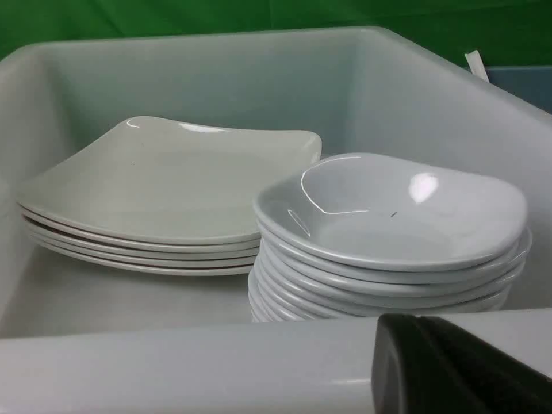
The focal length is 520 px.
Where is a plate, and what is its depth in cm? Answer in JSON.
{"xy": [378, 211], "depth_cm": 28.3}
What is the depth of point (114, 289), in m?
0.394
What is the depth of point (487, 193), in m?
0.258
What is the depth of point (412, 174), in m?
0.298
